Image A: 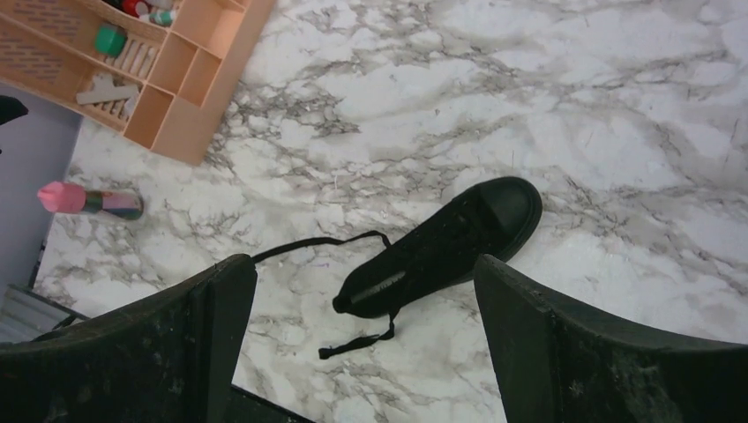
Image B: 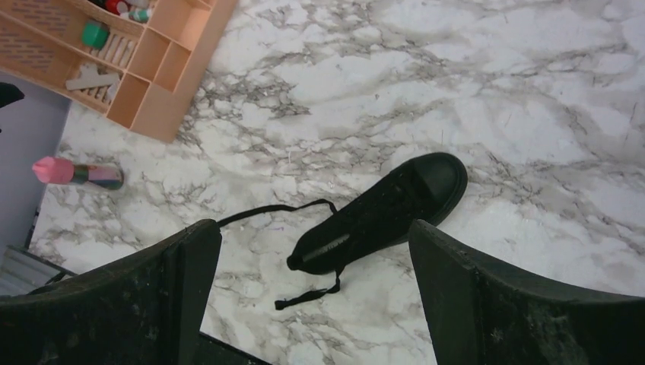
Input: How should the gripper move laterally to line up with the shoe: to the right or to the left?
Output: right
